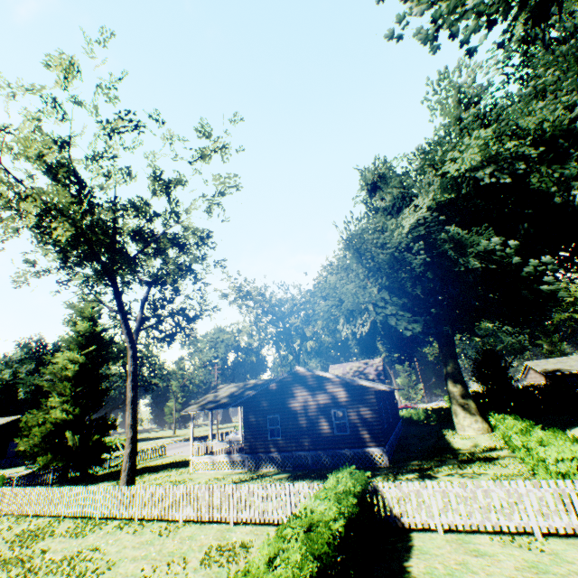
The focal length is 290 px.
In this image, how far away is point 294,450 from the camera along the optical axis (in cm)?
2023

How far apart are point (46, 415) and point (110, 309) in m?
13.5

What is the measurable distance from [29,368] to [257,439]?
65356 millimetres

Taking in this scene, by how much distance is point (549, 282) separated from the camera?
15953 mm

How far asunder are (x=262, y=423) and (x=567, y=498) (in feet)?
56.8

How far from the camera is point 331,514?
6766mm

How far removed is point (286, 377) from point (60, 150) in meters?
19.5

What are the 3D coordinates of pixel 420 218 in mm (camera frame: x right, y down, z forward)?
(9058, -4887, 19922)

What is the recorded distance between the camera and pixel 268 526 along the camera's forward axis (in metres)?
10.8

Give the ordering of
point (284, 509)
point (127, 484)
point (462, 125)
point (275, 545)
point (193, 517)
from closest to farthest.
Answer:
point (275, 545) → point (284, 509) → point (193, 517) → point (127, 484) → point (462, 125)

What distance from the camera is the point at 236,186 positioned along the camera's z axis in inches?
699

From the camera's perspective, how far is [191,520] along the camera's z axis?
40.6ft

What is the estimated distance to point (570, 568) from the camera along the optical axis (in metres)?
6.69

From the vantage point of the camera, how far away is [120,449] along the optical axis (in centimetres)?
4559

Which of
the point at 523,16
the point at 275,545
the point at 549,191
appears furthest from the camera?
the point at 523,16

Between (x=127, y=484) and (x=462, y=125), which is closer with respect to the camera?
(x=127, y=484)

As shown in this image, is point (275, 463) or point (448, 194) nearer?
point (448, 194)

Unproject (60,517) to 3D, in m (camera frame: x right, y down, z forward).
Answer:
(-11.82, 11.77, 14.92)

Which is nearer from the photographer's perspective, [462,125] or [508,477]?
[508,477]

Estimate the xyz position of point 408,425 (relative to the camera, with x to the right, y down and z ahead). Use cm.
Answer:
(1571, 1796, 3794)

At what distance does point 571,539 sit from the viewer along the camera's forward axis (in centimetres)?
785

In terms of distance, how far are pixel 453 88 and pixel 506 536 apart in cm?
2538

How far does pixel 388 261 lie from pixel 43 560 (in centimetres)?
2134
